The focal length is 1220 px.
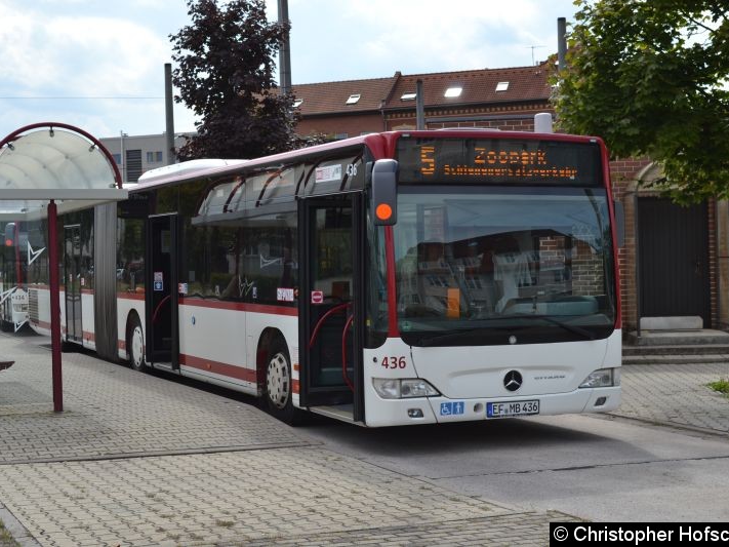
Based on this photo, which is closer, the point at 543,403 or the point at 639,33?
the point at 543,403

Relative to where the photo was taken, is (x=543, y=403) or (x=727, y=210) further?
(x=727, y=210)

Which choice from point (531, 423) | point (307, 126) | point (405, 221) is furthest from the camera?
point (307, 126)

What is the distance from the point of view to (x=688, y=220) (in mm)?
20306

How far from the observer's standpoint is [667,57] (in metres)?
13.5

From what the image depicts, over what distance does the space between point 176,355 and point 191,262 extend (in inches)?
55.5

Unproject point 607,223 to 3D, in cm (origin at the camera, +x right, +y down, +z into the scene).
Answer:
(224, -46, 1129)

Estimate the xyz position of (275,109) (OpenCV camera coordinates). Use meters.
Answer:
(-1.72, -3.16, 23.51)

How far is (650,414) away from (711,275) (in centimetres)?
754

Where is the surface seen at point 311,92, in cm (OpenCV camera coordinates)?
(-311, -1053, 7130)

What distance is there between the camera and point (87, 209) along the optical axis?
2051 centimetres

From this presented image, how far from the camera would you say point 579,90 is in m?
14.1

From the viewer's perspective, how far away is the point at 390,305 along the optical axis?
1033 cm

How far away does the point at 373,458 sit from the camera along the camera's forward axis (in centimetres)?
1047

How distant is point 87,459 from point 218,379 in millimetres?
4446

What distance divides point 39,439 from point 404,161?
4.16m

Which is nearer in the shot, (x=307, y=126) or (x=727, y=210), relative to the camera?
(x=727, y=210)

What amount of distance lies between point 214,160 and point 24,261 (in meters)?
9.14

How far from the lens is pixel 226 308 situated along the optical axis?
14.1 metres

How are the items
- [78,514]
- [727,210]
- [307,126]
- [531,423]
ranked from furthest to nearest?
[307,126] > [727,210] > [531,423] > [78,514]

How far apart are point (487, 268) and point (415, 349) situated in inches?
38.3

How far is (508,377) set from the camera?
1076 centimetres

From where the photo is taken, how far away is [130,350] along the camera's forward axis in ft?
60.0
